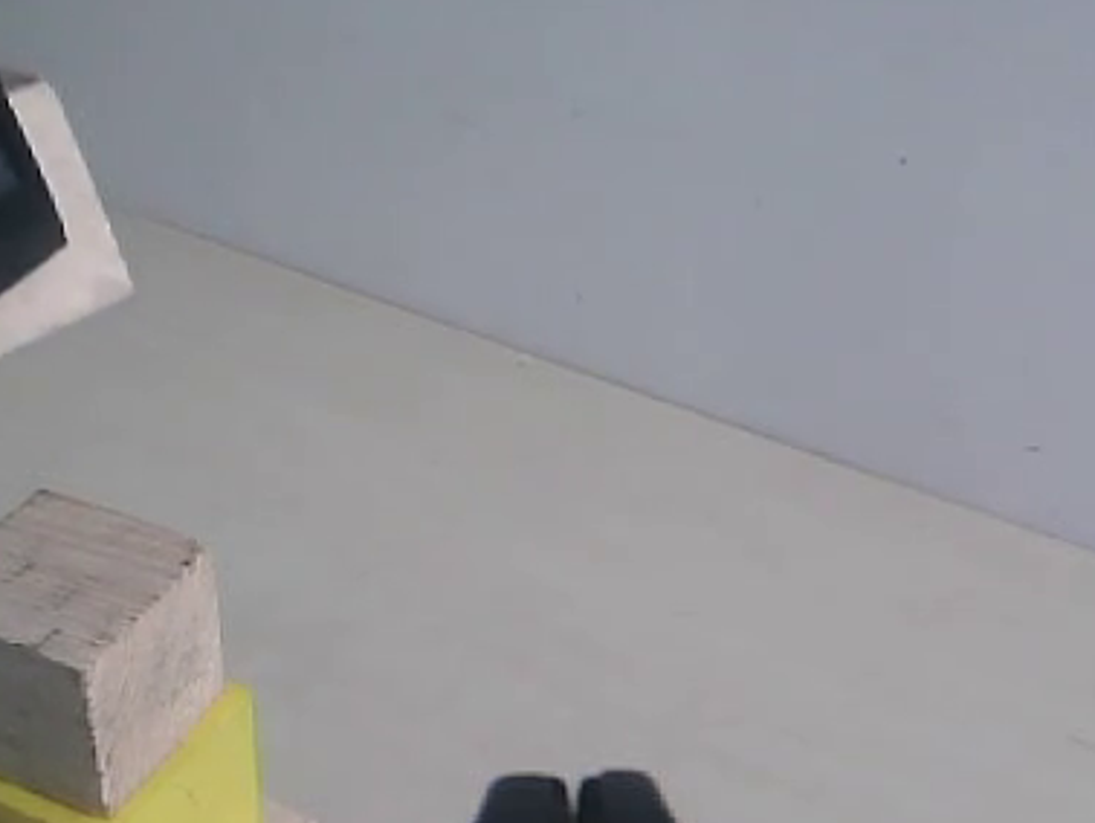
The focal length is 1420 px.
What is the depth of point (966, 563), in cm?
68.3
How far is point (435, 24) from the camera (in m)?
0.751
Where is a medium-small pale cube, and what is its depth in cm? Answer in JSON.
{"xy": [68, 641], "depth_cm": 31.4}
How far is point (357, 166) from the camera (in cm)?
82.1
